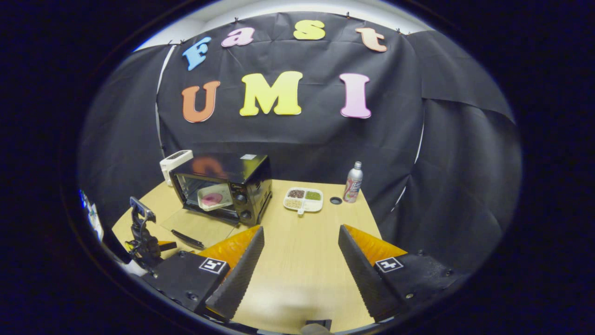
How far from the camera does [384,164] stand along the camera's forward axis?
0.740m

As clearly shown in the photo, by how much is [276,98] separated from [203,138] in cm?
53.7

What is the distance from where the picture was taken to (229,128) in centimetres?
76.6

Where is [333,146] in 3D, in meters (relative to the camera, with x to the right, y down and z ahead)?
(0.180, -0.144, 0.744)

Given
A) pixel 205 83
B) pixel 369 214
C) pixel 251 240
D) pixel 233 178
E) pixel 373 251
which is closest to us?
pixel 373 251

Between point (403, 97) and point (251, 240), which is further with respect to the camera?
point (403, 97)

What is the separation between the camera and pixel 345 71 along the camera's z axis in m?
0.580

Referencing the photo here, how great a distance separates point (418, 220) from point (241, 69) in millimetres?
1401

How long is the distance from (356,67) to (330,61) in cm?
14.7

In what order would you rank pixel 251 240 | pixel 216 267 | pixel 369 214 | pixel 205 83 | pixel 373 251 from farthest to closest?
pixel 205 83 → pixel 369 214 → pixel 251 240 → pixel 373 251 → pixel 216 267

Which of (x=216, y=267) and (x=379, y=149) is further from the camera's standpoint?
(x=379, y=149)

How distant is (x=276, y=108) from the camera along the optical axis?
703 mm

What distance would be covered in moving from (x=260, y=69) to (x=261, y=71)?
0.025 m

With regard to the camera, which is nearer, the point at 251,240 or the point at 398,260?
the point at 398,260

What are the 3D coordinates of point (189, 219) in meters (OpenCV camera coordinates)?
(-0.434, 0.218, 0.439)

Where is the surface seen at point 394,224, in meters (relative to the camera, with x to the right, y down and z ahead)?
(0.649, 0.414, 0.795)

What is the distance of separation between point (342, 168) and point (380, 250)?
0.725 metres

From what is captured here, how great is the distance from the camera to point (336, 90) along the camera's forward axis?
0.629 metres

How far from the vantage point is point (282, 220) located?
497 millimetres

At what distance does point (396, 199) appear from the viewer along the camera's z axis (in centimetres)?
81.2

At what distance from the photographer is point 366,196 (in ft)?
2.739

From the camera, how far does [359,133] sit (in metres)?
0.699

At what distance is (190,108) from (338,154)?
0.940 m
